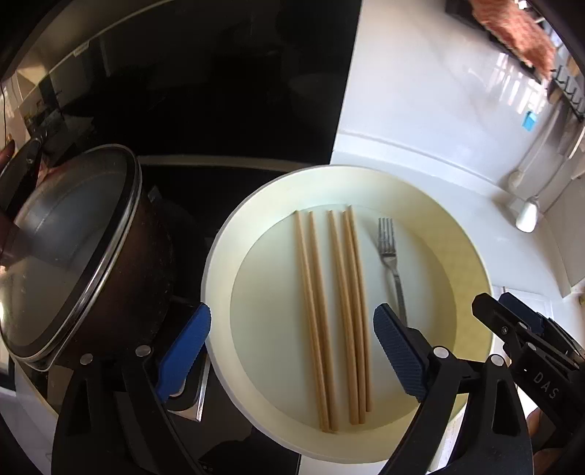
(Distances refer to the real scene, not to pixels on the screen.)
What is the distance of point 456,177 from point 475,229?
128mm

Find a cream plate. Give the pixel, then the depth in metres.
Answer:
(471, 263), 0.199 metres

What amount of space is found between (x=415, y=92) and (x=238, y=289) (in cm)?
39.4

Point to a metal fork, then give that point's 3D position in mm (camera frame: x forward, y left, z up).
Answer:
[391, 263], at (238, -112, -22)

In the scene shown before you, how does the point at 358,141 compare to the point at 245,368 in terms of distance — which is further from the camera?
the point at 358,141

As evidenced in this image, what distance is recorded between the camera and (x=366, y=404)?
0.159 m

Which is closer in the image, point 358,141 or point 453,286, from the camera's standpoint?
point 453,286

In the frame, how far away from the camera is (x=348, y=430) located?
14.4cm

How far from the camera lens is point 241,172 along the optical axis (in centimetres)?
33.4

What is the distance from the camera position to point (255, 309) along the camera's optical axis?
204 millimetres

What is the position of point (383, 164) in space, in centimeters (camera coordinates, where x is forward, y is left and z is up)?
(37.8, -17.0, 14.9)

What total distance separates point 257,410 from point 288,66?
1.138ft

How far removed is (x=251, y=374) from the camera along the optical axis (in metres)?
0.170

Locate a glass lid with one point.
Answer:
(73, 249)

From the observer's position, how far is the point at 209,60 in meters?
0.204

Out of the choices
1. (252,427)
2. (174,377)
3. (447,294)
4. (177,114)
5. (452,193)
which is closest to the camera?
(174,377)

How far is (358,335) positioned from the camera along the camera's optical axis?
19.3 cm

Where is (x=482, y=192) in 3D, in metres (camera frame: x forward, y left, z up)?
(0.376, -0.445, 0.123)

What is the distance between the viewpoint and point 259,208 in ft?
0.717

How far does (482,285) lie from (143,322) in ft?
1.049
